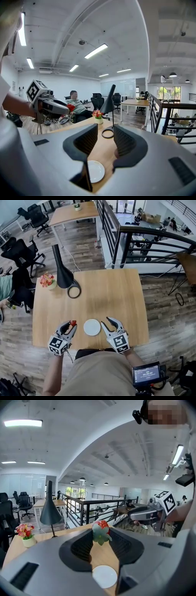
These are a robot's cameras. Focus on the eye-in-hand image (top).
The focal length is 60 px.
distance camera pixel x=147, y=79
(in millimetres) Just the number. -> 3627
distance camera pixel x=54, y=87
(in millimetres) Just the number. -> 4417
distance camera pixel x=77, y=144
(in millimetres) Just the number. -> 58
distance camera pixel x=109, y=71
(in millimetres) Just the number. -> 5958
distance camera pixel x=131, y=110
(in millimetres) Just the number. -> 3123
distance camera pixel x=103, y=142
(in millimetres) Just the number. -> 453
